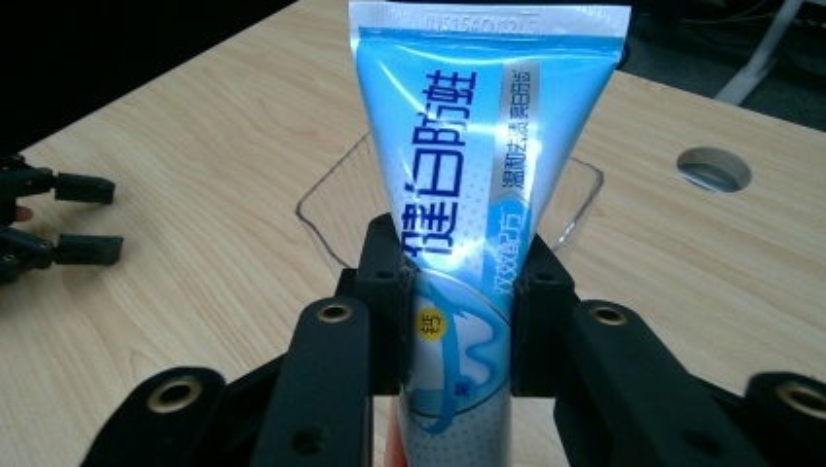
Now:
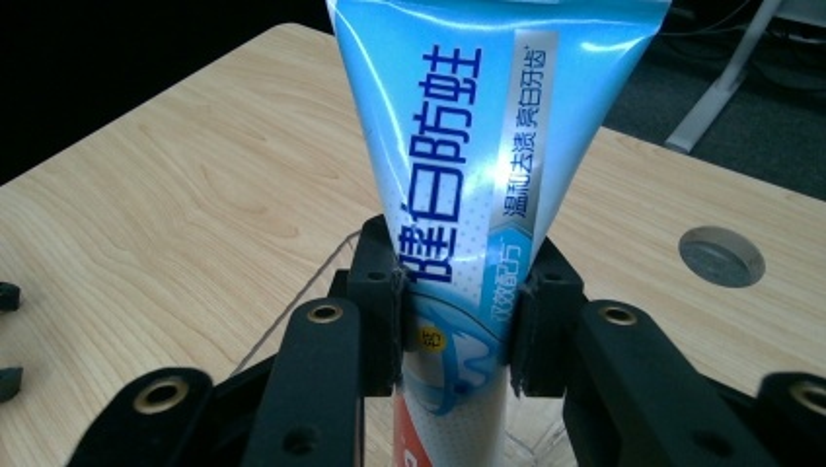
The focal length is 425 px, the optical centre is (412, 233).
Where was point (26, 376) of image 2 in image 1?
[123, 248]
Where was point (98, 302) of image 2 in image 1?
[177, 199]
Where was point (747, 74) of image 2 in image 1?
[776, 62]
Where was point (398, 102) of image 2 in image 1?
moved
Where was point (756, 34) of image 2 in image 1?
[785, 21]
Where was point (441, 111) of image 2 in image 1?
moved
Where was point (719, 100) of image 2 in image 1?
[746, 86]
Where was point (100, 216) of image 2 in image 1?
[174, 137]
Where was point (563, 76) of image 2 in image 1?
moved
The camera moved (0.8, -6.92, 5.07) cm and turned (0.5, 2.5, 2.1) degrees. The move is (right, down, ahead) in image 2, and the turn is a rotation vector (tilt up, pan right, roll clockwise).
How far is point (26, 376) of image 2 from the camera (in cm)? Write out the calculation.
Same point in image 1: (123, 248)
Lens distortion: small
With the camera's turn undone = (123, 248) rotated by (-0.5, -2.5, -2.1) degrees = (96, 264)
Parallax in y = 264 - 376 = -112 px
Pixels from centre = 264 - 233 = 31 px
Depth = (focal length · move down - pixels from centre · move ahead) / parallax = (425 · (-6.92) - 31 · 5.07) / (-112) = (-2941 - 157.17) / (-112) = -3098.17 / (-112) = 27.7 cm
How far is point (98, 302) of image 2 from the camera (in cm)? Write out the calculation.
Same point in image 1: (177, 199)
Lens distortion: small
With the camera's turn undone = (177, 199) rotated by (-0.5, -2.5, -2.1) degrees = (151, 211)
Parallax in y = 211 - 302 = -91 px
Pixels from centre = 211 - 233 = -22 px
Depth = (focal length · move down - pixels from centre · move ahead) / parallax = (425 · (-6.92) - (-22) · 5.07) / (-91) = (-2941 - (-111.54)) / (-91) = -2829.46 / (-91) = 31.1 cm
